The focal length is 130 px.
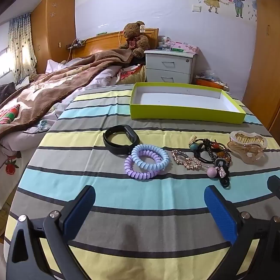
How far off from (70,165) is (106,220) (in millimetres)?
111

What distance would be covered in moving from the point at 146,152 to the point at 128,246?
0.134m

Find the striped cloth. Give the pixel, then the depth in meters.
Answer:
(129,205), 0.146 meters

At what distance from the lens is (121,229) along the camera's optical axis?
0.123 m

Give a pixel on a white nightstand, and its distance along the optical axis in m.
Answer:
[170,66], 0.941 m

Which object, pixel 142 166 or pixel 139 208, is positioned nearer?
pixel 139 208

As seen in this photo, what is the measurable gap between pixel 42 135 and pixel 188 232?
561 millimetres

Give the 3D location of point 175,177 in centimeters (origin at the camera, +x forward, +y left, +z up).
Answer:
(17.2, -4.8, -5.1)

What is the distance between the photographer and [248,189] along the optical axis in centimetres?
14.1

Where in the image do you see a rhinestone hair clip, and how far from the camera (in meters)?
[186,160], 0.193 meters

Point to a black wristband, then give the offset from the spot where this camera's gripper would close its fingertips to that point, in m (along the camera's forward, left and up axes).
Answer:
(121, 138), offset (0.108, 0.042, 0.046)

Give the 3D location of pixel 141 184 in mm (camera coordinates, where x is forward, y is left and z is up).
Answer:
(167, -1, -58)

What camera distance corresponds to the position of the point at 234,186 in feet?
0.493

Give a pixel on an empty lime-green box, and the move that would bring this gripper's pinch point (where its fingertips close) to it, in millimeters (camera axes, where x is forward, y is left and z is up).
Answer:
(185, 112), offset (129, -84, 100)

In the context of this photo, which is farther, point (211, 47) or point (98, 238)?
point (211, 47)

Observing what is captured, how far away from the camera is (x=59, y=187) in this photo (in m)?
0.163

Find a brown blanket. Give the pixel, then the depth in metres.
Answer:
[43,95], 0.591 metres

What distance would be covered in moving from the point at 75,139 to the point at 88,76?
73.5 cm

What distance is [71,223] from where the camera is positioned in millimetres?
65

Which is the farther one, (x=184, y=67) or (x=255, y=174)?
(x=184, y=67)

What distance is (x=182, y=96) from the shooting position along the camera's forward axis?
0.358 metres

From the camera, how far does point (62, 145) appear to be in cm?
22.9

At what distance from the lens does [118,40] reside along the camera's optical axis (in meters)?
1.327
